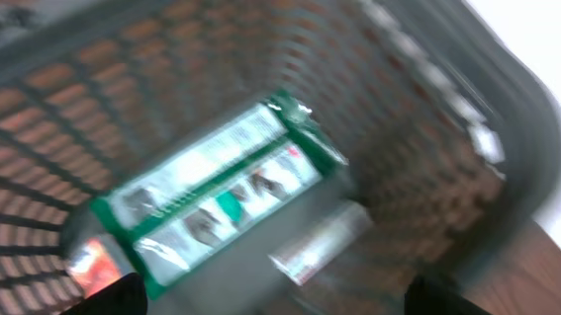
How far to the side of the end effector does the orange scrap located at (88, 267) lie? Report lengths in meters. Left: 0.203 meters.
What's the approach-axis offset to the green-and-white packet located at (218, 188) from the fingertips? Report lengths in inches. 11.7 inches.
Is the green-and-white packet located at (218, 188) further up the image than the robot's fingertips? Yes.
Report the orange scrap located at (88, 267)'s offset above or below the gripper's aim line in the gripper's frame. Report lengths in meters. Down: 0.170 meters.
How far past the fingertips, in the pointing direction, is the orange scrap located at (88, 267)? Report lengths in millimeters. 200 millimeters.
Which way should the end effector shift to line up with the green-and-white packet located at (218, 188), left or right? Left.
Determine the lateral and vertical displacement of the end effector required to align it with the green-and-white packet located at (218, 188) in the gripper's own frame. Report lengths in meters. Left: 0.071 meters, down: 0.123 meters.
